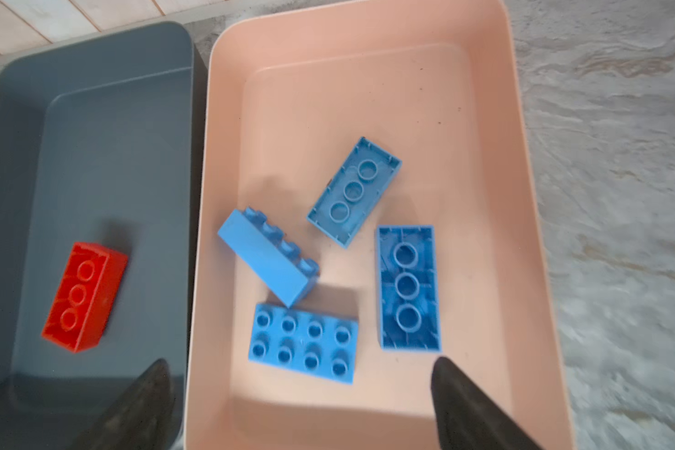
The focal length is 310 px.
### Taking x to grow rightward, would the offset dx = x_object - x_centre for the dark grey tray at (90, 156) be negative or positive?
negative

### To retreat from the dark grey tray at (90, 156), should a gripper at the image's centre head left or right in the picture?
right

